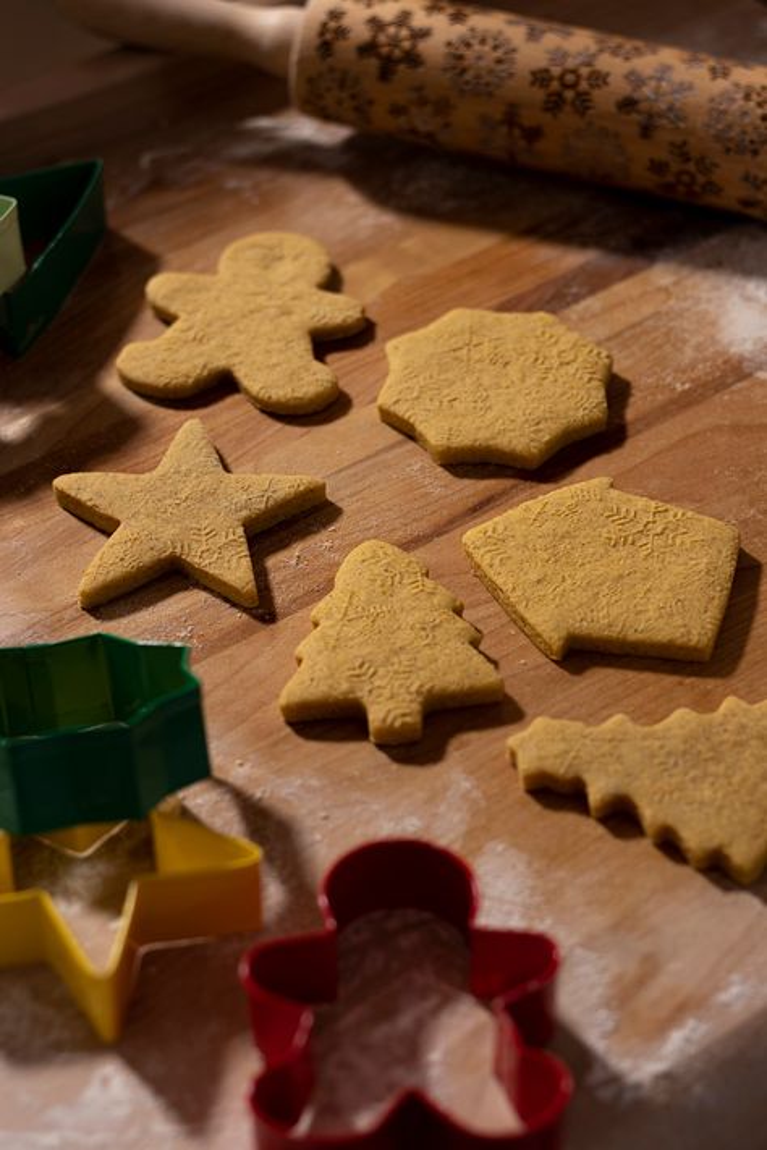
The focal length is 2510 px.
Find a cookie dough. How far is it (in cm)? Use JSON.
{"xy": [609, 573], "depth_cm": 68.8}
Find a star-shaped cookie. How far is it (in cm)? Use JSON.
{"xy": [180, 520], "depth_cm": 70.7}
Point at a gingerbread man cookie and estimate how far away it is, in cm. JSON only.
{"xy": [246, 325], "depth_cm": 77.5}
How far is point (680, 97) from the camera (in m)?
0.799
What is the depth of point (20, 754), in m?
0.608
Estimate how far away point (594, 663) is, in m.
0.677
